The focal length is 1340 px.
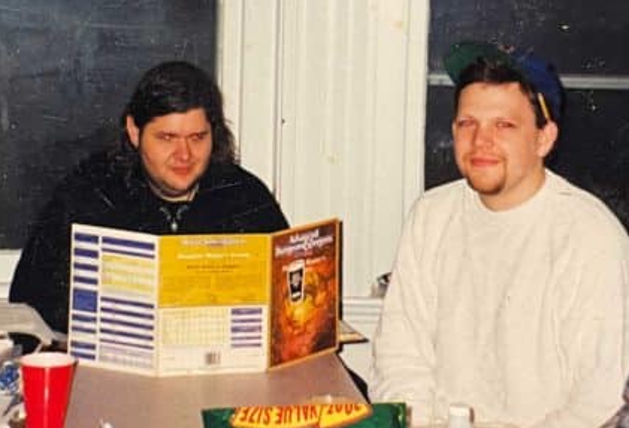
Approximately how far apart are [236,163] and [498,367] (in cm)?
112

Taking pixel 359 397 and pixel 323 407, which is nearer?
pixel 323 407

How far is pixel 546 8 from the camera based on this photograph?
4127 mm

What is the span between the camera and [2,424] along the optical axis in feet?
8.04

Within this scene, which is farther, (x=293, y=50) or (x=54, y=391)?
(x=293, y=50)

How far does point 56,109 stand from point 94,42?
0.23 metres

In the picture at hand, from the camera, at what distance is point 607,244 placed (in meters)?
2.98

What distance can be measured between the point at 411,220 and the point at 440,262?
14cm

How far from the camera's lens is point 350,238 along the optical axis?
408 centimetres

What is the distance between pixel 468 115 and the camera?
10.1ft

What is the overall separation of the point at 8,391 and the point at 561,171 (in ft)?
7.04

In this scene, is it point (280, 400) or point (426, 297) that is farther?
point (426, 297)

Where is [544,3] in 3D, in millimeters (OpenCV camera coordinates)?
(700, -640, 4123)

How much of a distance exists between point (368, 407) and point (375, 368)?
1.14 metres

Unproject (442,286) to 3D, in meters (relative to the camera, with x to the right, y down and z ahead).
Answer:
(0.31, 0.17, 3.24)

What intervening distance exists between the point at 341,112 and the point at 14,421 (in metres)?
1.77

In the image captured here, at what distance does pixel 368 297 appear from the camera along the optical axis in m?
4.09

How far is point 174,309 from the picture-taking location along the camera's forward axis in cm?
283

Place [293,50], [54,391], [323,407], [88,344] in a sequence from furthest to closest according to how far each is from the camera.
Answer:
[293,50], [88,344], [54,391], [323,407]

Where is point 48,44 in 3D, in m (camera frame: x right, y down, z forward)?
(-0.79, -0.50, 3.93)

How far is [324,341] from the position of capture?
307 centimetres

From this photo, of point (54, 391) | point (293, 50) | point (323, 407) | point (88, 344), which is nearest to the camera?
point (323, 407)

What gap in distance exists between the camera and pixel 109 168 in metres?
3.73
